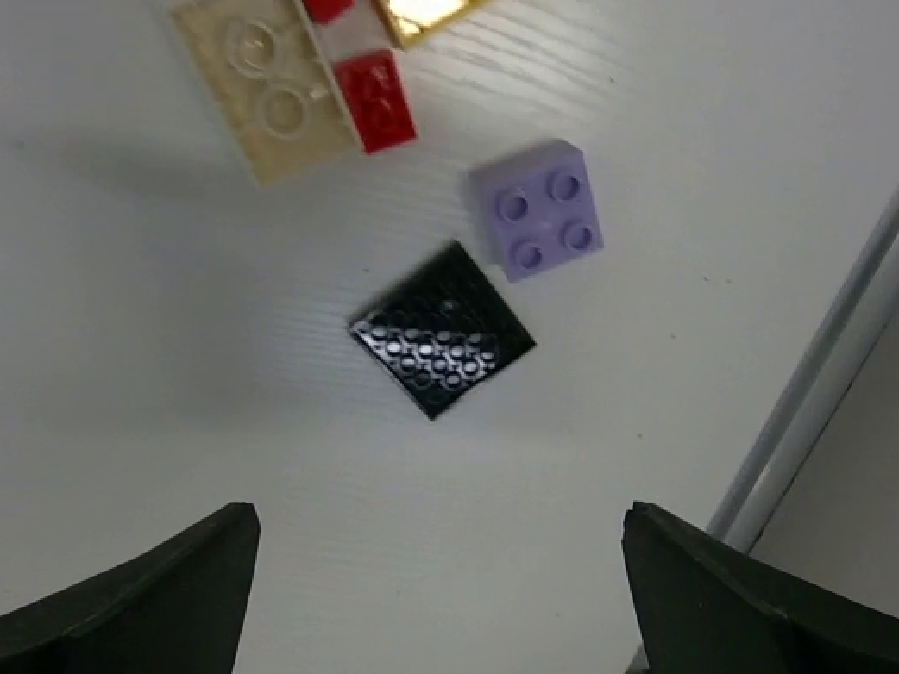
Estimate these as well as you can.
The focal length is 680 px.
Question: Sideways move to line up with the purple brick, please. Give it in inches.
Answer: 1.1 to the right

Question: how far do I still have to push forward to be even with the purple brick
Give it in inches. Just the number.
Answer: 3.7

